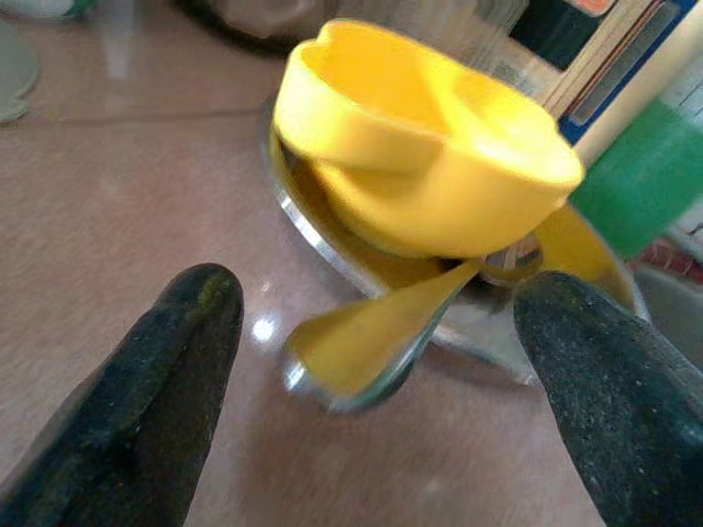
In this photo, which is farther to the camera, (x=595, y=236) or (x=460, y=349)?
(x=595, y=236)

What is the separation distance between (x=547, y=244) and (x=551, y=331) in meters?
0.139

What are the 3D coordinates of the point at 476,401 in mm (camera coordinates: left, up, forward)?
(-39, -44, 143)

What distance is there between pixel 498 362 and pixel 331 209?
0.256ft

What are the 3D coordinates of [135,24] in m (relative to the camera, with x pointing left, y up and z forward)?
(0.109, 0.119, 0.218)

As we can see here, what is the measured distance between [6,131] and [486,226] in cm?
15.4

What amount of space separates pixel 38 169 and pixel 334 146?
9.2 centimetres

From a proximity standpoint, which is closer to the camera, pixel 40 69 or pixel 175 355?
pixel 175 355

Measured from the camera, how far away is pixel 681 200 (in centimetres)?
25.7

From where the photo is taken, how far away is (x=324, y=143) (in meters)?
0.111

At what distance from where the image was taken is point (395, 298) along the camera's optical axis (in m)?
0.116

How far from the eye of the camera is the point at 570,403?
0.251 feet

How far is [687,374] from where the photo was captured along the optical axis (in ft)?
0.206

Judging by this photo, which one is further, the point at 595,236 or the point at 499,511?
the point at 595,236

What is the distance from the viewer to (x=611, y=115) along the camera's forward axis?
262 mm

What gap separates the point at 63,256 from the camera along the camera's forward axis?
0.380ft

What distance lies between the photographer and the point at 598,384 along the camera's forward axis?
0.070m
